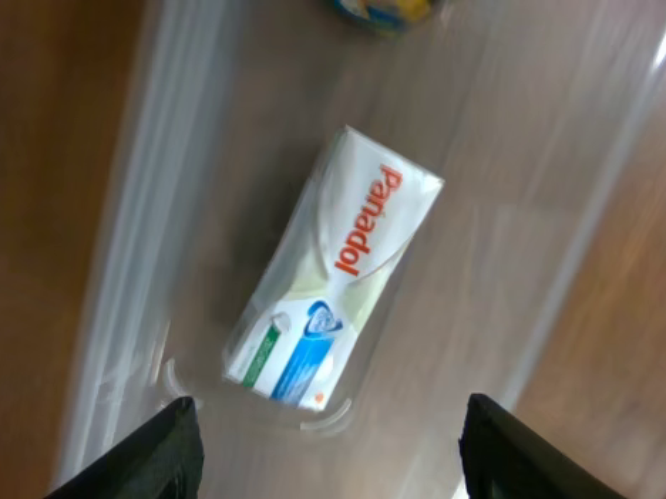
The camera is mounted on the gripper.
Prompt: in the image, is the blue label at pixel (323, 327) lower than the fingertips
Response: no

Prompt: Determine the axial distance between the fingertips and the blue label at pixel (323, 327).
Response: 9.7 cm

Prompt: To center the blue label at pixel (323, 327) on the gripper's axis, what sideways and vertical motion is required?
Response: left 0.5 cm and down 4.5 cm

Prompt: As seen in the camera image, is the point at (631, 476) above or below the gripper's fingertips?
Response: below

